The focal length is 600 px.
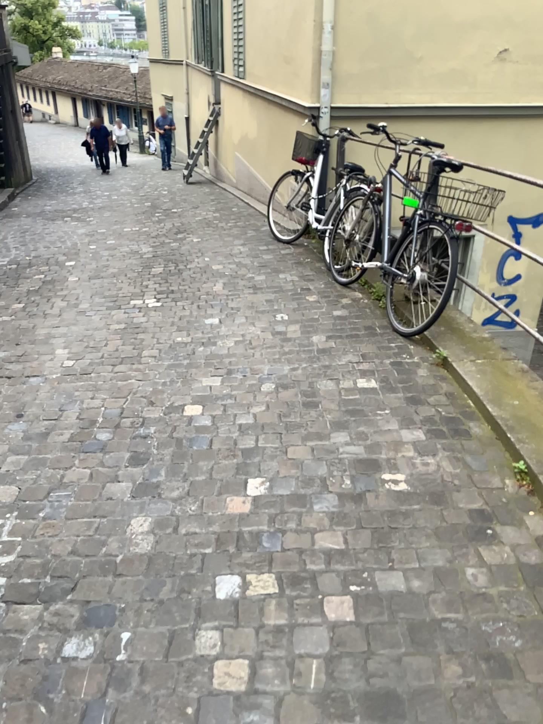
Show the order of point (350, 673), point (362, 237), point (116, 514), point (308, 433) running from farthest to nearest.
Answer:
point (362, 237)
point (308, 433)
point (116, 514)
point (350, 673)

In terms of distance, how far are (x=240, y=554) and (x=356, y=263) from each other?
9.46ft

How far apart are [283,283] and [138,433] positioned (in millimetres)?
2291

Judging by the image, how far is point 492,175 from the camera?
11.0ft

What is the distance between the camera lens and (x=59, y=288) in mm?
4844

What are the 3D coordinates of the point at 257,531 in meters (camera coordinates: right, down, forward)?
(-0.04, 0.61, 2.06)

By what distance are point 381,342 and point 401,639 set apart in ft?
6.89

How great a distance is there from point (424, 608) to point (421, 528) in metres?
0.35

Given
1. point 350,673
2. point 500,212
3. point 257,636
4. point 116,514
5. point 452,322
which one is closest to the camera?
point 350,673

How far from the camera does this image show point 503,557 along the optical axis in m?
1.91

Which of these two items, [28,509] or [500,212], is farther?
[500,212]

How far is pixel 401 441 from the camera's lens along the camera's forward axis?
2555 mm

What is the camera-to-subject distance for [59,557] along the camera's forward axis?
6.42 feet

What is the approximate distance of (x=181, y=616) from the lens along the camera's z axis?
1723 mm

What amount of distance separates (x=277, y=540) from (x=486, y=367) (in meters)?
1.64

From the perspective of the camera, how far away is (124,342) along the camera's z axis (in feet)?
12.2

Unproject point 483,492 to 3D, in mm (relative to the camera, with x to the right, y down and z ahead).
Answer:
(796, 515, 2227)

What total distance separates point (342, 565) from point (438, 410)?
112cm

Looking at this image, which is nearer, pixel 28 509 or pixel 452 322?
pixel 28 509

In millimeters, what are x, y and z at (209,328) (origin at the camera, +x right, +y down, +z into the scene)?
(-395, -168, 3859)

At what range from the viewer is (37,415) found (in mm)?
2875

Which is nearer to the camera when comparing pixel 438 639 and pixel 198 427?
pixel 438 639

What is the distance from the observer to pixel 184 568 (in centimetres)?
190
